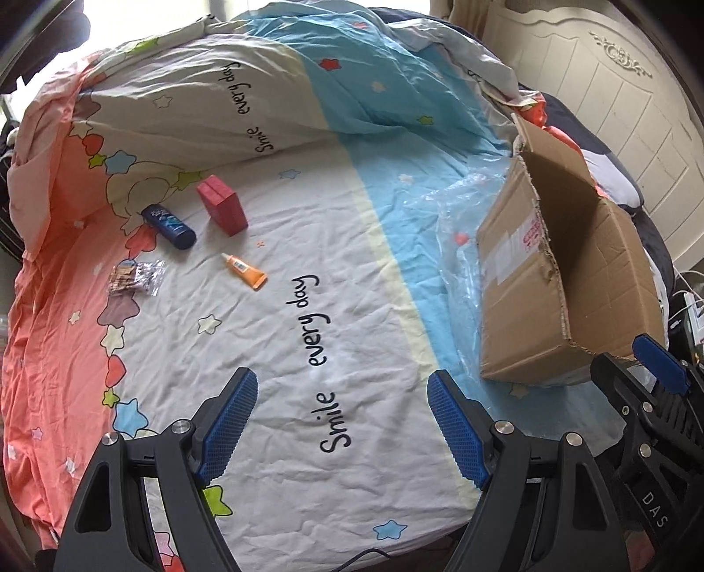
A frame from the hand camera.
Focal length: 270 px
Identify whichever of point (423, 206) and point (376, 515) lies farther from the camera. Answer in JSON.

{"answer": "point (423, 206)"}

How far does the camera sit from point (495, 317)? Report lengths in millimetres. Answer in JSON.

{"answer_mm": 268}

Give me the range from the camera to point (227, 209). Report lengths in millimetres. Answer in JSON.

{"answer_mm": 327}

Now determine: point (167, 377) or point (306, 523), which is farther from the camera? Answer in JSON.

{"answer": "point (167, 377)"}

How much distance separates the camera from point (495, 127)? Report lengths in millimetres. Answer in JSON.

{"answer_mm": 439}

How distant is point (376, 515) from point (495, 317)? Report lengths in millimetres. Answer in JSON.

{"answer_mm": 254}

